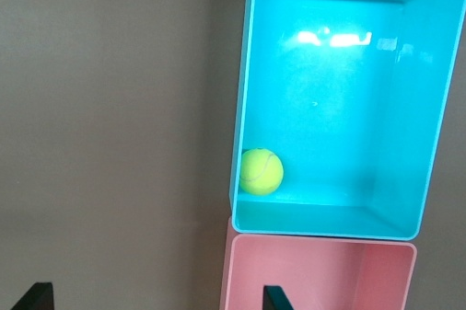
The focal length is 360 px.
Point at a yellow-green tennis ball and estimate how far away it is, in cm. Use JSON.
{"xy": [261, 170], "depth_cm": 47.3}
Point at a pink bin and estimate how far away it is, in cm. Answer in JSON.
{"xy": [344, 285], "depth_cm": 57.5}
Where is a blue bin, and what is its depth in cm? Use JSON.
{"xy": [349, 49], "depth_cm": 49.8}
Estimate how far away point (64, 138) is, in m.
0.518
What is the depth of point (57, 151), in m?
0.522
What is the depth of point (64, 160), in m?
0.526
